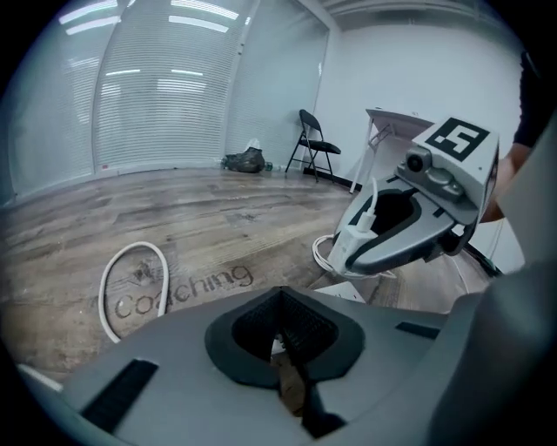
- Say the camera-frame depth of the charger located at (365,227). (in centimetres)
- 10cm.
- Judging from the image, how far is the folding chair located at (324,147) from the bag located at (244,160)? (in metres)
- 0.82m.
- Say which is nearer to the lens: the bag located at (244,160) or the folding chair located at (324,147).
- The bag.
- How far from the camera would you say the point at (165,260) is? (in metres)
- 0.17m.
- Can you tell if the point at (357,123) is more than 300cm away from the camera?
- No.
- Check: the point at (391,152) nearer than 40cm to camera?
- No.
